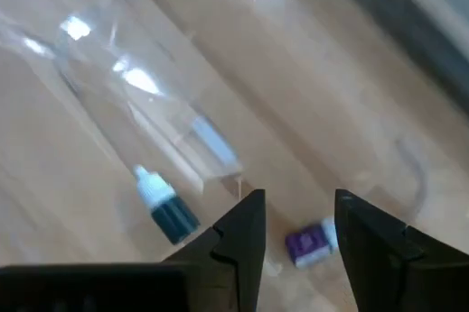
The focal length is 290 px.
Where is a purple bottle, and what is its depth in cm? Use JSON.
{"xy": [308, 243], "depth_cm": 17.0}
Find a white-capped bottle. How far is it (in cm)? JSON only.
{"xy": [162, 208], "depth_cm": 15.8}
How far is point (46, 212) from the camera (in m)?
0.18
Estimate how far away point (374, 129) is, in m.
0.18
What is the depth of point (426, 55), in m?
0.18
